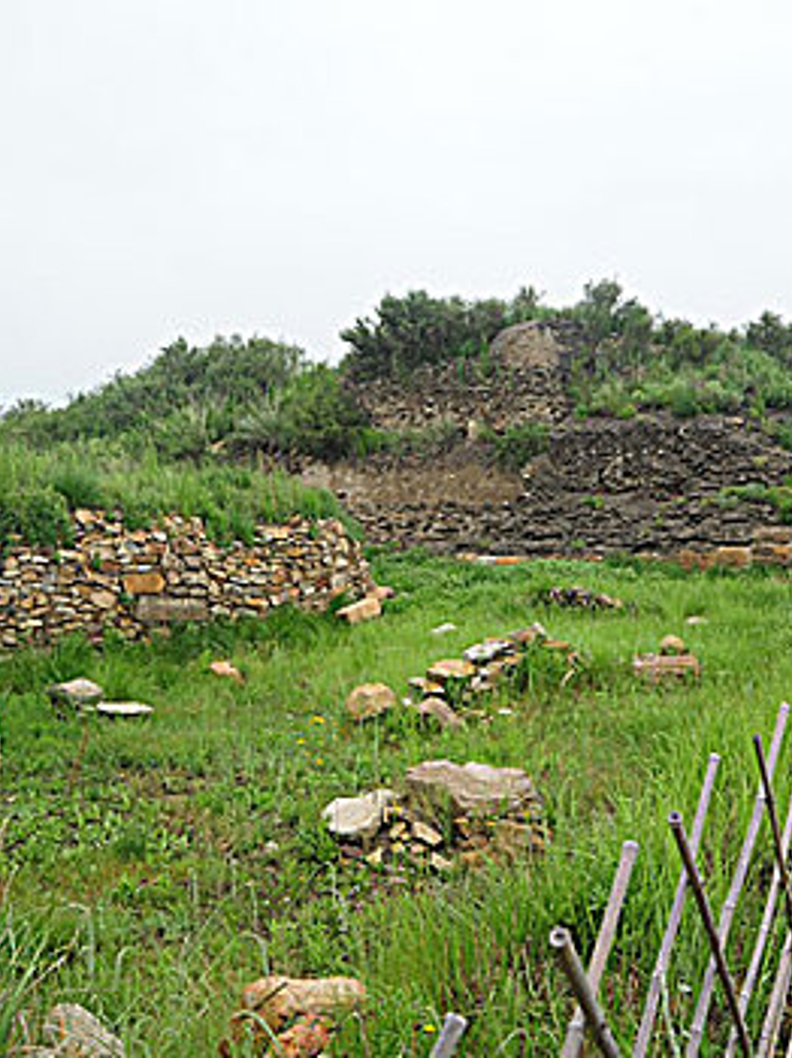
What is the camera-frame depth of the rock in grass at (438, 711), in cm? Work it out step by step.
Edges: (420, 701), (461, 726)
True size across the line of sight ≈ 32.6 cm
Size in pixels = √((461 - 420)² + (726 - 701)²) = 48 px
Focal length ≈ 850 px
Distance = focal length × true size / size in pixels = 850 × 32.6 / 48 = 577.3 cm
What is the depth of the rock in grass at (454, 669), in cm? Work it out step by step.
Edges: (427, 674), (475, 666)
True size across the line of sight ≈ 36.6 cm
Size in pixels = √((475 - 427)² + (674 - 666)²) = 49 px
Distance = focal length × true size / size in pixels = 850 × 36.6 / 49 = 634.9 cm
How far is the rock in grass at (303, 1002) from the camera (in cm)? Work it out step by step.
Edges: (241, 999), (365, 999)
True size across the line of sight ≈ 35.7 cm
Size in pixels = 365 - 241 = 124 px
Distance = focal length × true size / size in pixels = 850 × 35.7 / 124 = 244.7 cm
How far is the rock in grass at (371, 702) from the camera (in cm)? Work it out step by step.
Edges: (344, 704), (399, 704)
True size across the line of sight ≈ 38.1 cm
Size in pixels = 399 - 344 = 55 px
Distance = focal length × true size / size in pixels = 850 × 38.1 / 55 = 588.8 cm
